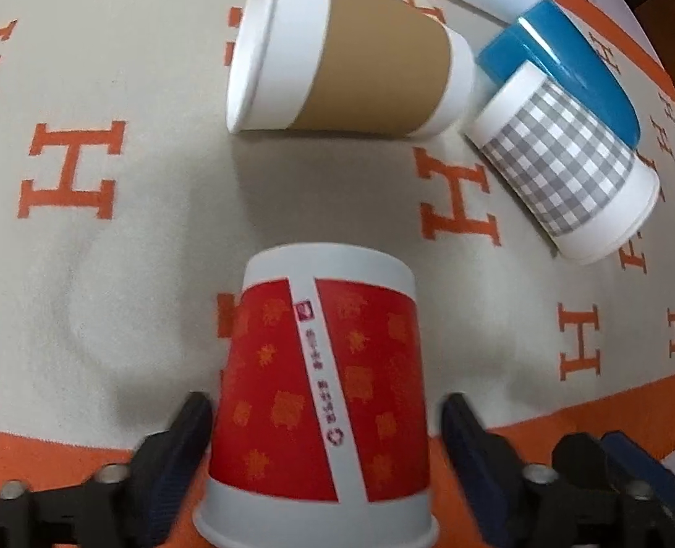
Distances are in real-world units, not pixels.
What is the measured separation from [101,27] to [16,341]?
0.16 meters

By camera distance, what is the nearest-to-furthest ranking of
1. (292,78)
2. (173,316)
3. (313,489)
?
(313,489), (292,78), (173,316)

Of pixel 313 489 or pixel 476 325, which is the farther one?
pixel 476 325

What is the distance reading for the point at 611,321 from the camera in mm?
208

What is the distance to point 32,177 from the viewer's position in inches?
4.68

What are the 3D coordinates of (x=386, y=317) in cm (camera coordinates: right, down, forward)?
(1.2, 1.1, 9.6)

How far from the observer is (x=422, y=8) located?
204mm

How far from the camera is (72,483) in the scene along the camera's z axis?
10.5cm

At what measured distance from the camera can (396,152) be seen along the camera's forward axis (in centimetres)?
17.2

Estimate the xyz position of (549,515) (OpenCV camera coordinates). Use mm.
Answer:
(45, 49, 58)

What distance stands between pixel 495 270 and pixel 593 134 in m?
0.09

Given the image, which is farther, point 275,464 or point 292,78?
point 292,78

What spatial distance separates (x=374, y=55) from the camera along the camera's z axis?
0.370 feet

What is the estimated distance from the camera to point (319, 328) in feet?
0.29

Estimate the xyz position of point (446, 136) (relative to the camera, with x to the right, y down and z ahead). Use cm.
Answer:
(5.7, -7.2, 18.4)

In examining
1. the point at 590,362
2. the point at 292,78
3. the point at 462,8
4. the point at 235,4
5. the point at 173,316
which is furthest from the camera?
the point at 462,8

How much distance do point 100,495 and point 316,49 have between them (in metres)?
0.13

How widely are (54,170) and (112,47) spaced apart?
0.230 feet

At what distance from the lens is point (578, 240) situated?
155 mm

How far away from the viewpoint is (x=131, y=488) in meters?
0.07

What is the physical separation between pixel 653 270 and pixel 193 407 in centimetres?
34.4
